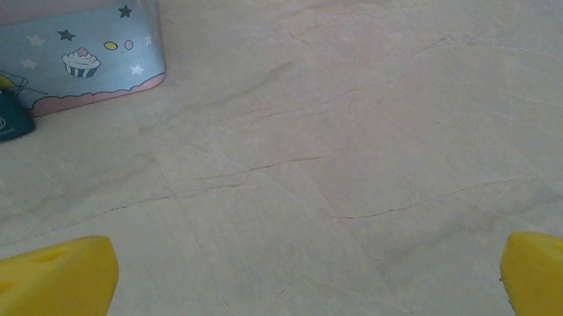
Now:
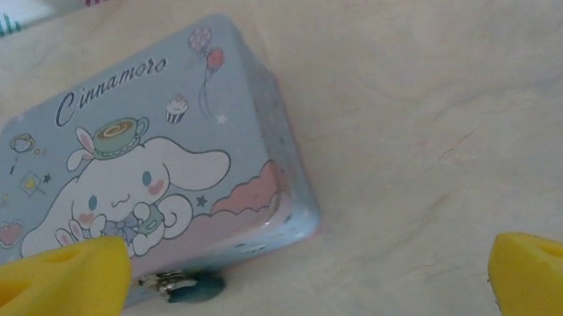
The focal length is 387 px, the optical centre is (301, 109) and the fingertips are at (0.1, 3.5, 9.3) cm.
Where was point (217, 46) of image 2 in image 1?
out of view
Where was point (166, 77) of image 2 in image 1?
out of view
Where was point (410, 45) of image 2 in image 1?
out of view
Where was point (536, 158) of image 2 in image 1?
[369, 42]
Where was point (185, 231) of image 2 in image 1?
out of view
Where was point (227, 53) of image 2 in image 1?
out of view
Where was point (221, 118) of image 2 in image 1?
out of view
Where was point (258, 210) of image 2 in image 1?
out of view
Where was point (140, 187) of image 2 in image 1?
out of view
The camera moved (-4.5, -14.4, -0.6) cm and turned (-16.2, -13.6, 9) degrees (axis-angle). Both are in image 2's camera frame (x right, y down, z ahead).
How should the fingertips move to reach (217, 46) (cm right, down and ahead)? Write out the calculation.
Same point in image 1: out of view, so can't triangulate
Depth by eye ≈ 21.6 cm
Right of the camera = (x − centre x) × depth / focal length = (217 − 301) × 21.6 / 387 = -4.7 cm
Down from the camera = (y − centre y) × depth / focal length = (46 − 109) × 21.6 / 387 = -3.5 cm
From the fingertips = (right, down, depth) − fingertips = (-4.7, -3.5, 21.6) − (0.1, 3.5, 9.3) = (-4.8, -7.0, 12.3) cm
Is that point where the fingertips would close? no
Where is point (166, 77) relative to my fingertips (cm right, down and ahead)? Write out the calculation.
Same point in image 1: out of view, so can't triangulate
Depth by eye ≈ 22.0 cm
Right of the camera = (x − centre x) × depth / focal length = (166 − 301) × 22.0 / 387 = -7.7 cm
Down from the camera = (y − centre y) × depth / focal length = (77 − 109) × 22.0 / 387 = -1.8 cm
From the fingertips = (right, down, depth) − fingertips = (-7.7, -1.8, 22.0) − (0.1, 3.5, 9.3) = (-7.8, -5.3, 12.7) cm
Is that point where the fingertips would close? no
